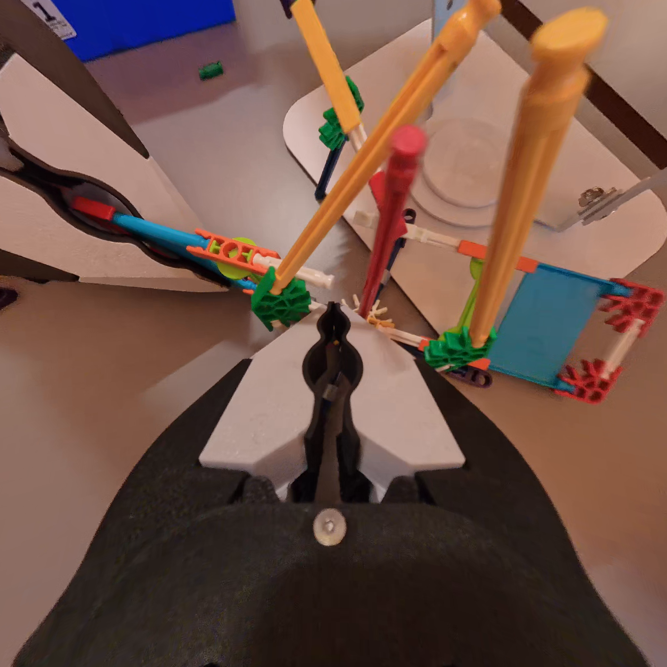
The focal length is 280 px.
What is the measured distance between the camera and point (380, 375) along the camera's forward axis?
0.289ft

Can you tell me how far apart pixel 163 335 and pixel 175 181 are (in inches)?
4.26

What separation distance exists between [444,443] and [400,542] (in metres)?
0.027

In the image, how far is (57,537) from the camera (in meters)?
0.156

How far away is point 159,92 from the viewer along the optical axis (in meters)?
0.207

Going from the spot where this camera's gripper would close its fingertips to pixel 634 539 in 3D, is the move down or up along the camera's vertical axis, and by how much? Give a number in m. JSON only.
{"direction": "down", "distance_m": 0.125}

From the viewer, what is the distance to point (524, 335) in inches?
5.81

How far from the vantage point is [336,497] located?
15.7 cm

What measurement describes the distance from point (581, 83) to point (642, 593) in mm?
236

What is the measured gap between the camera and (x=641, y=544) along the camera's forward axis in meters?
0.149

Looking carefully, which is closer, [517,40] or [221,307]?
[221,307]

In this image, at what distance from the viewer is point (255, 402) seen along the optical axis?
0.078m

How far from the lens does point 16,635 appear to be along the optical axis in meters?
0.148

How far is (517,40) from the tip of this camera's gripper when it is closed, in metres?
0.250

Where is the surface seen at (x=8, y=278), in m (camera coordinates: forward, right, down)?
(0.184, -0.214, -0.036)

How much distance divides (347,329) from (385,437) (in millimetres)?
53

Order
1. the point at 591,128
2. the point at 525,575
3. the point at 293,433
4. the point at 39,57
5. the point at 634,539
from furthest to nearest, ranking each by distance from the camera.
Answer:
the point at 591,128 > the point at 634,539 > the point at 39,57 > the point at 293,433 > the point at 525,575

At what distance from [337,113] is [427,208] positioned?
10.1 cm

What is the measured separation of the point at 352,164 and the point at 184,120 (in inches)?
8.19

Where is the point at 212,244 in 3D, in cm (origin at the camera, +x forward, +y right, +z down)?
(11.5, -5.0, -3.7)

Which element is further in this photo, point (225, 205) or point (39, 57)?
point (225, 205)

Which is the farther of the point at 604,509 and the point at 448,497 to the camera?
the point at 604,509

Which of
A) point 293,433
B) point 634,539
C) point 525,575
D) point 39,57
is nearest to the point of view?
point 525,575

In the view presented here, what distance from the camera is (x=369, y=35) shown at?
0.693 feet

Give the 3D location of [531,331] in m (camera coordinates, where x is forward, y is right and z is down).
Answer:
(0.147, 0.104, -0.001)

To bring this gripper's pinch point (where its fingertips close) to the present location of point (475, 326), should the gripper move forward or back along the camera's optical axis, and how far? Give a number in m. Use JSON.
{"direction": "back", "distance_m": 0.069}

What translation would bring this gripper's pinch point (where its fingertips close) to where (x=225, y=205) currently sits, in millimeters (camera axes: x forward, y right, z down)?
(38, -74, -72)
